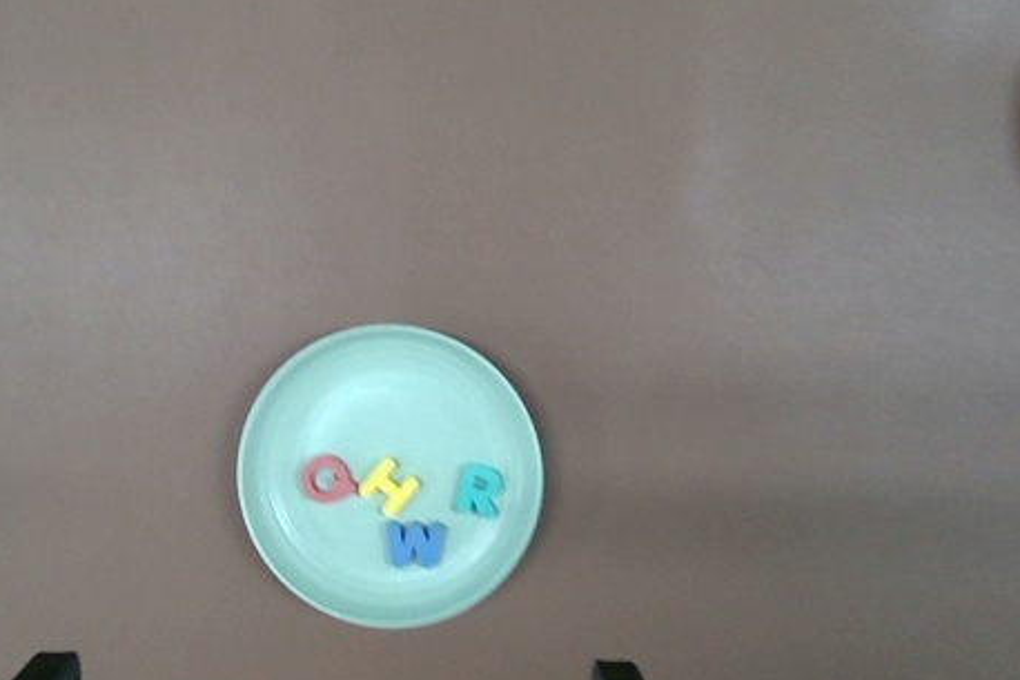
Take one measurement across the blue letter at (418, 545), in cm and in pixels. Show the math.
Actual size ≈ 3.8 cm
Edges: (388, 545), (444, 545)
Size in the image = 444 - 388 = 56 px
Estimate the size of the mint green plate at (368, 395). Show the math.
Actual size ≈ 19.9 cm
Edges: (239, 477), (542, 477)
Size in the image = 542 - 239 = 303 px
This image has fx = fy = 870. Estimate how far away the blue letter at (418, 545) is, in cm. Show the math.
Distance from the camera = focal length * actual size / size in the image = 870 * 3.8 / 56 = 59.0 cm
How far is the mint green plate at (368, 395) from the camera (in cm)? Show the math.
Distance from the camera = focal length * actual size / size in the image = 870 * 19.9 / 303 = 57.1 cm
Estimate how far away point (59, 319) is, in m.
0.59
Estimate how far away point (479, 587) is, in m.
0.57
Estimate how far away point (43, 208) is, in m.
0.59
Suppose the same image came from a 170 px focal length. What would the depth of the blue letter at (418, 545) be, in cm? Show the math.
Distance from the camera = focal length * actual size / size in the image = 170 * 3.8 / 56 = 11.5 cm
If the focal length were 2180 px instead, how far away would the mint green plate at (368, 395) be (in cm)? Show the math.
Distance from the camera = focal length * actual size / size in the image = 2180 * 19.9 / 303 = 143.2 cm
